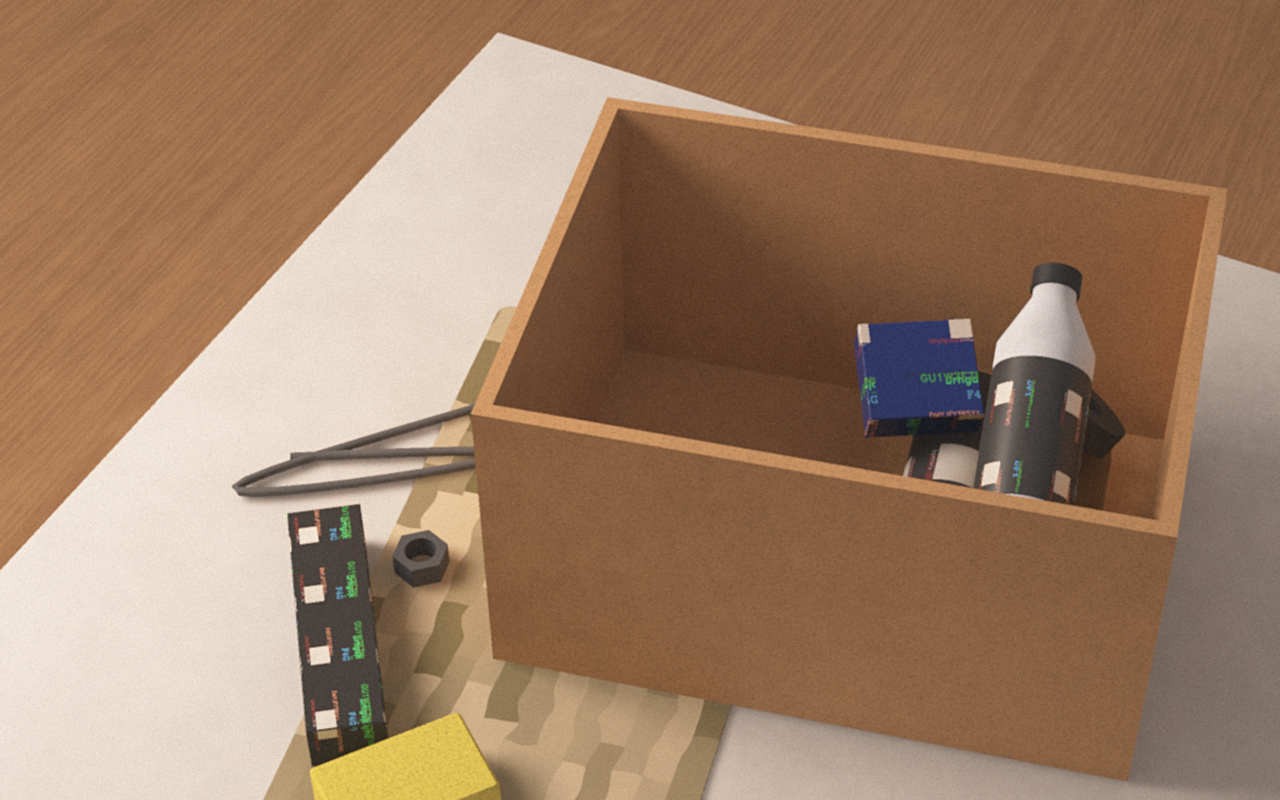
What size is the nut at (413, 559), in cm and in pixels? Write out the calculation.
True span ≈ 3.6 cm
Opposite edges: (393, 564), (448, 552)
Apparent span = √((448 - 393)² + (564 - 552)²) = 56 px
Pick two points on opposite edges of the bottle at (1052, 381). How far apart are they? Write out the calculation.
True span ≈ 5.7 cm
Opposite edges: (992, 372), (1090, 388)
Apparent span = √((1090 - 992)² + (388 - 372)²) = 99 px
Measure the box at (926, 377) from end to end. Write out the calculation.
True span ≈ 7.7 cm
Opposite edges: (859, 381), (978, 375)
Apparent span = √((978 - 859)² + (381 - 375)²) = 119 px
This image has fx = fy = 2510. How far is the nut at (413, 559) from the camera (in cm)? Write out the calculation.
Distance = focal length × true span / apparent span = 2510 × 3.6 / 56 = 161.4 cm
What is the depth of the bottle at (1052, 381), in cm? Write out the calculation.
Distance = focal length × true span / apparent span = 2510 × 5.7 / 99 = 144.5 cm
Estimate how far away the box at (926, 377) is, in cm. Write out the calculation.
Distance = focal length × true span / apparent span = 2510 × 7.7 / 119 = 162.4 cm
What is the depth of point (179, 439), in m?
1.733
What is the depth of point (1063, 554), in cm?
138.8
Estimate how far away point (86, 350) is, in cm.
294.1
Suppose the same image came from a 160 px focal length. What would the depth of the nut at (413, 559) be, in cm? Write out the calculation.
Distance = focal length × true span / apparent span = 160 × 3.6 / 56 = 10.3 cm
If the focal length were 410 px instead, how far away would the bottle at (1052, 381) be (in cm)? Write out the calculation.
Distance = focal length × true span / apparent span = 410 × 5.7 / 99 = 23.6 cm
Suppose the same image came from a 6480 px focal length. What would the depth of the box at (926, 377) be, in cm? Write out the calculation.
Distance = focal length × true span / apparent span = 6480 × 7.7 / 119 = 419.3 cm
